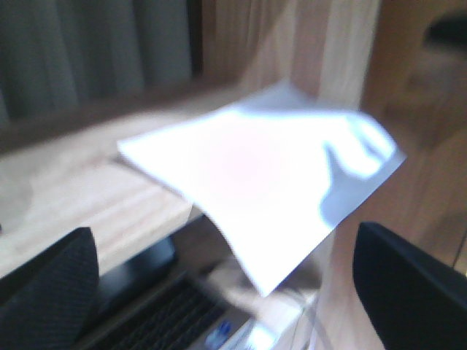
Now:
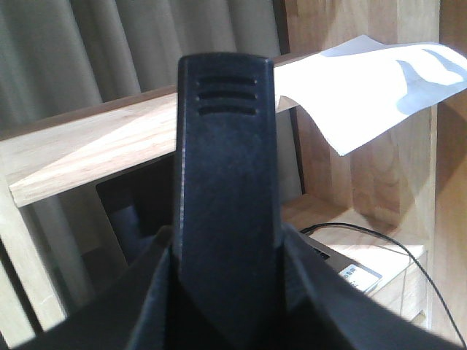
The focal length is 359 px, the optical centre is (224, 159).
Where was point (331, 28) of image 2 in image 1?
[252, 64]
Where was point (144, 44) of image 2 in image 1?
[17, 49]
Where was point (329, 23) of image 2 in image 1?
[251, 58]
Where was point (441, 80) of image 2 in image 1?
[361, 171]
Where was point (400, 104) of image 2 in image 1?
[324, 208]
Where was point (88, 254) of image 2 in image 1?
out of view
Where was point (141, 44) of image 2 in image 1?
[14, 49]
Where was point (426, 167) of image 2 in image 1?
hidden
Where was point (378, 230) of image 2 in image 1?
hidden
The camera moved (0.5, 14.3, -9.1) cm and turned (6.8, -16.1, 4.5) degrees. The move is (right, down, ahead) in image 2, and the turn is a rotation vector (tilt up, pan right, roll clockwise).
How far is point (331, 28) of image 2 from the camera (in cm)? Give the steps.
Match in image 1: (252, 64)
Lens distortion: small
Corrected for the turn = (252, 64) rotated by (-6.8, 16.1, -4.5) degrees = (350, 98)
Shift in y = 98 - 28 = 70 px
Pixels from centre = 98 - 159 = -61 px
Depth = (focal length * move down - pixels from centre * move ahead) / shift = (359 * 14.3 - (-61) * (-9.1)) / 70 = (5133.7 - 555.1) / 70 = 4578.6 / 70 = 65.4 cm
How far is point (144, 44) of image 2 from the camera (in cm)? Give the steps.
Match in image 1: (17, 49)
Lens distortion: small
Corrected for the turn = (17, 49) rotated by (-6.8, 16.1, -4.5) degrees = (133, 114)
Shift in y = 114 - 44 = 70 px
Pixels from centre = 114 - 159 = -45 px
Depth = (focal length * move down - pixels from centre * move ahead) / shift = (359 * 14.3 - (-45) * (-9.1)) / 70 = (5133.7 - 409.5) / 70 = 4724.2 / 70 = 67.5 cm
